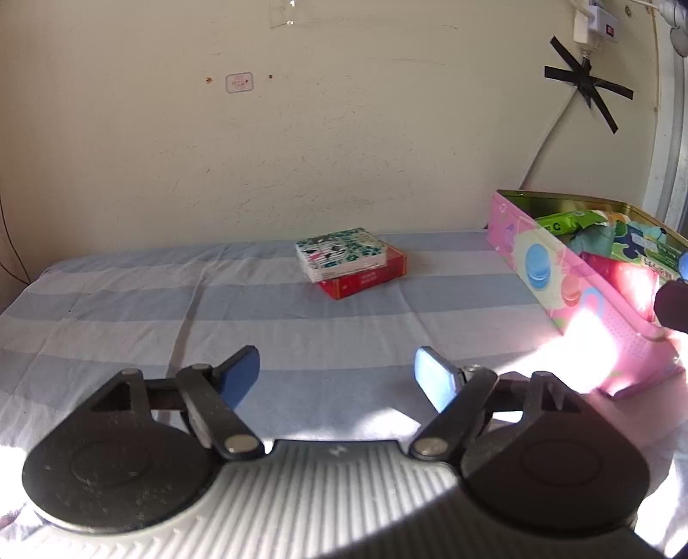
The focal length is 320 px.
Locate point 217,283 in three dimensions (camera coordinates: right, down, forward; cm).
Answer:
(-13.4, 0.5, 34.3)

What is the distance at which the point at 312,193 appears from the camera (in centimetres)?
42.5

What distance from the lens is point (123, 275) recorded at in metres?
0.368

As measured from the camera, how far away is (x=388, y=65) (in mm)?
336

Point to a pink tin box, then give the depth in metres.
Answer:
[572, 297], 0.225 metres

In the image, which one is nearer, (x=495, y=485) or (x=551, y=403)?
(x=495, y=485)

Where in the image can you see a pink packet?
[628, 284]

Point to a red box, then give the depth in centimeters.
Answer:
(370, 277), 31.6 centimeters

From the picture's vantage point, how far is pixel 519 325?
0.257m

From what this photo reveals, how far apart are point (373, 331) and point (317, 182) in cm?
23.7

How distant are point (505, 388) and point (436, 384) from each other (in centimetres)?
3.4

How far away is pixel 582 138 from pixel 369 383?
0.519 m

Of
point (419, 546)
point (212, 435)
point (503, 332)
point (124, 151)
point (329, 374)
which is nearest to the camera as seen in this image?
point (419, 546)

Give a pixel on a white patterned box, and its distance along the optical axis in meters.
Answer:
(340, 252), 0.298 meters

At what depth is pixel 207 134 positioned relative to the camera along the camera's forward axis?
37.3 cm

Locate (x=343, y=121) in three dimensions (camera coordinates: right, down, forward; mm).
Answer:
(9, -201, 376)

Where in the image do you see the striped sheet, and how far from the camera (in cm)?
(129, 310), 30.1 cm

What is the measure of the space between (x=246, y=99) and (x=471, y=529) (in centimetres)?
43.7

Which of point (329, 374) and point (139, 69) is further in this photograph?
point (139, 69)

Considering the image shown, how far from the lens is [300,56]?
327 mm

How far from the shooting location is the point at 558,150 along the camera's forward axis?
1.287ft

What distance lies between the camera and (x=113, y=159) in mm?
372
